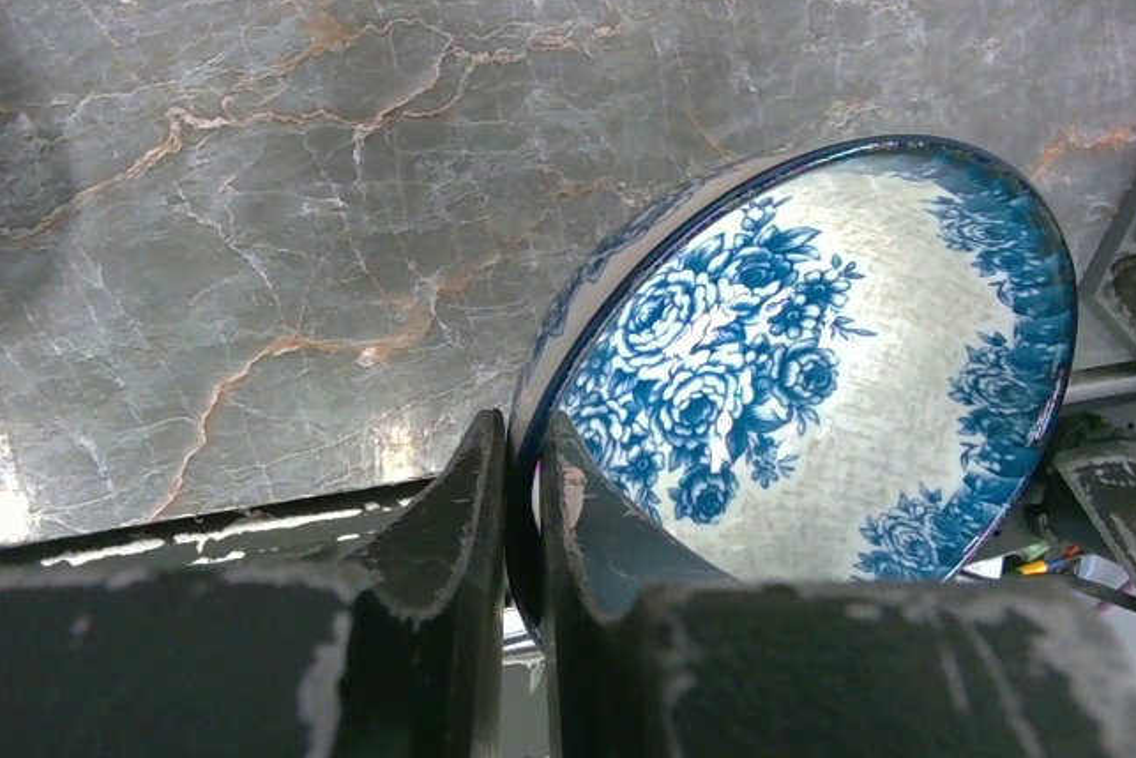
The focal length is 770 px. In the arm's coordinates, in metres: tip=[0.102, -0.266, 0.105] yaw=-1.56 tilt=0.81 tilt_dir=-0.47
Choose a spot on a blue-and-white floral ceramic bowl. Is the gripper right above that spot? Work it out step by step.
Blue-and-white floral ceramic bowl: at (799, 361)
Going straight down, the gripper lands at: (389, 345)
Error right in the image: about 0.074 m
Error up in the image: about 0.005 m, ignoring height (the point only appears below the landing spot because of the viewpoint)
Image right, in the arm's axes = (cos(yaw), sin(yaw)) = (cos(-1.56), sin(-1.56)) = (0.011, -1.000)
Image up, in the arm's axes = (-sin(yaw), cos(yaw)) = (1.000, 0.011)
Move = error right * image right + error up * image up = 0.074 * (0.011, -1.000) + 0.005 * (1.000, 0.011) = (0.006, -0.074) m
Target = tip + move = (0.102, -0.266) + (0.006, -0.074) = (0.108, -0.340) m
Distance to move = sqrt(0.006^2 + (-0.074)^2) = 0.074 m
Lined up (within 0.02 m)? 0.074 >= 0.02, so no
